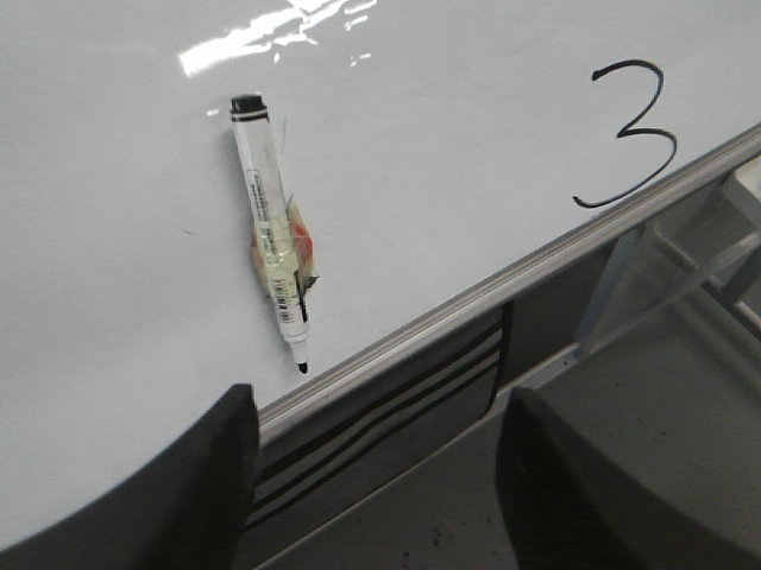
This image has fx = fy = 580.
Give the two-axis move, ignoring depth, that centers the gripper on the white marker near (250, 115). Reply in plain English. Adjust 51 mm left and 43 mm up.
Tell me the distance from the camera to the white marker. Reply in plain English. I'd estimate 240 mm.
